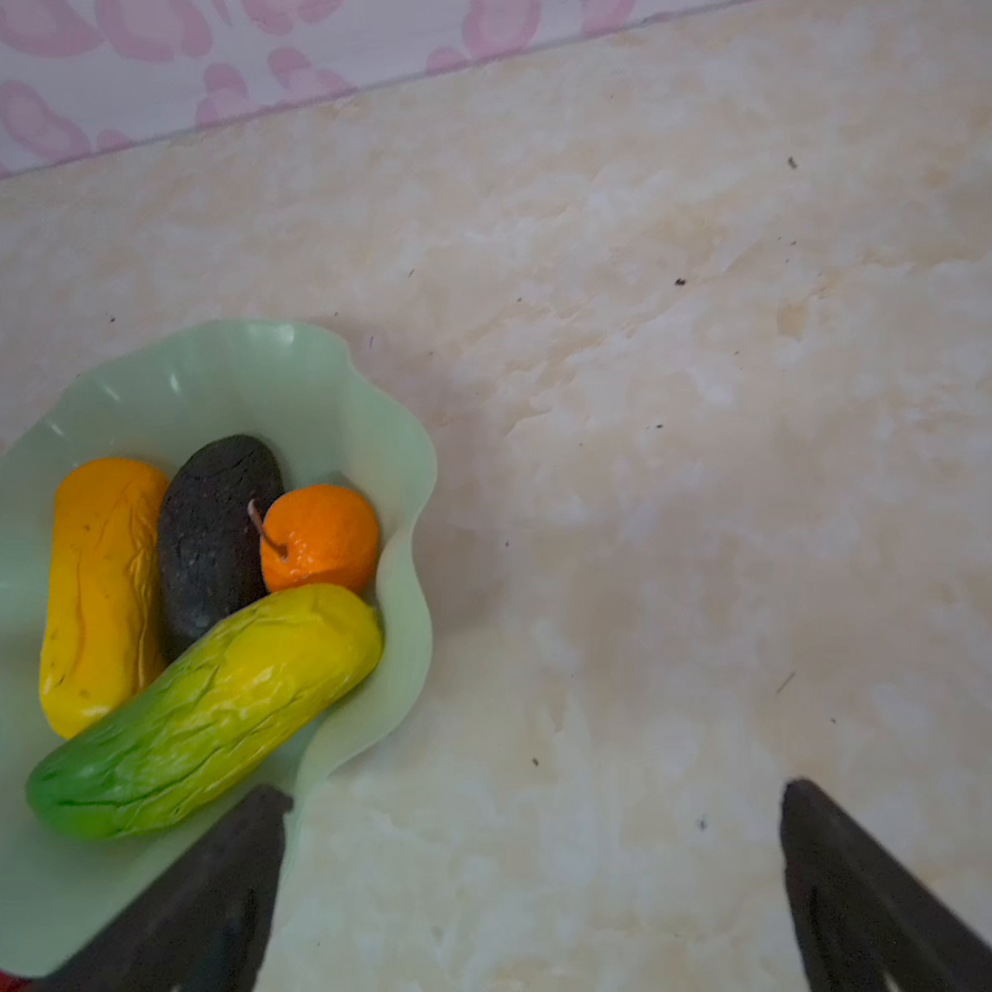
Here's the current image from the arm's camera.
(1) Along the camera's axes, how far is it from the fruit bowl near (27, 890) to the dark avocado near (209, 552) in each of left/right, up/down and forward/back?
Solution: right: 1.4 inches, up: 3.9 inches, forward: 1.8 inches
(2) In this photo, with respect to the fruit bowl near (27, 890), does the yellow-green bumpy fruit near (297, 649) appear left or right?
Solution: right
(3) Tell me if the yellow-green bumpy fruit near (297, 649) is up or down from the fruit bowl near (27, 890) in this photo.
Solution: up
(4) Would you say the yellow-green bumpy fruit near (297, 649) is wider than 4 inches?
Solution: no
